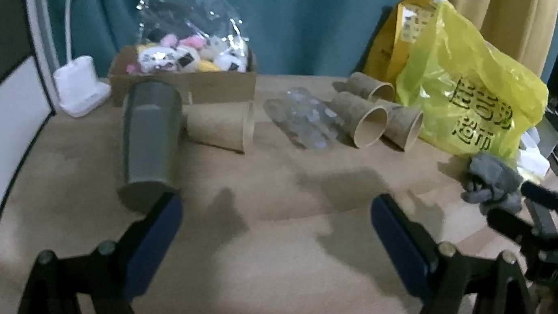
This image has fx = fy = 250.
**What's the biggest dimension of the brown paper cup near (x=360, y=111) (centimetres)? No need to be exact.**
It comes to about 10 cm.

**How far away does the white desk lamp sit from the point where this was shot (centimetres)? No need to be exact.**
Roughly 36 cm from the viewpoint.

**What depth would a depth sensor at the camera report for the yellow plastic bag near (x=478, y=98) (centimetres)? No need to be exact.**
It's about 36 cm away.

